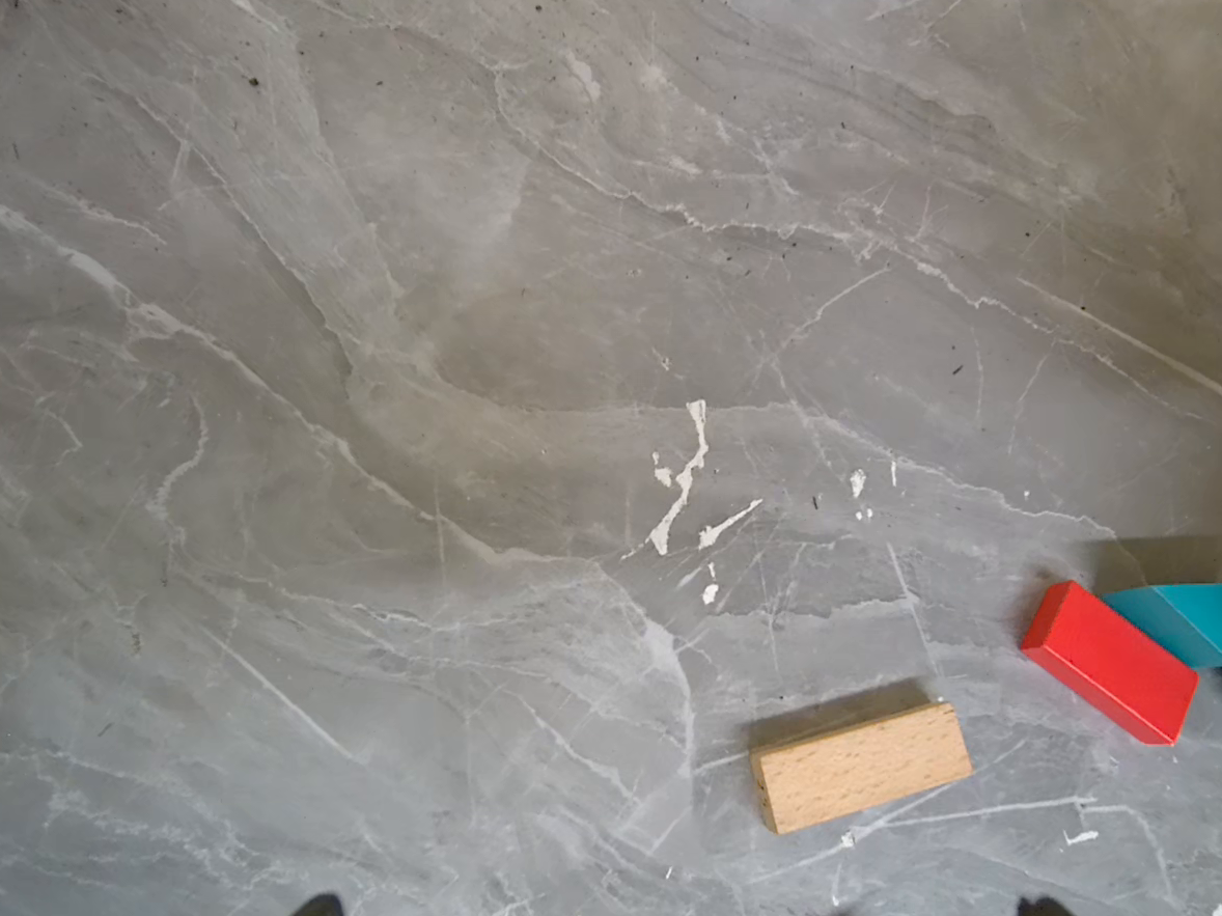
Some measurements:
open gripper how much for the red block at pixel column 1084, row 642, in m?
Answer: Somewhere near 0.033 metres.
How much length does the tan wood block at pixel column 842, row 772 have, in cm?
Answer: About 7.6 centimetres, I think.
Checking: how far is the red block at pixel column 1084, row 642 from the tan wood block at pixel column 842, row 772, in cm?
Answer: roughly 10.7 centimetres
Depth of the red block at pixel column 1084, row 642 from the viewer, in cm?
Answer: Depth: 26.2 centimetres.
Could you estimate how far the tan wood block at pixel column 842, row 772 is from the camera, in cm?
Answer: Estimated at 23.7 centimetres.
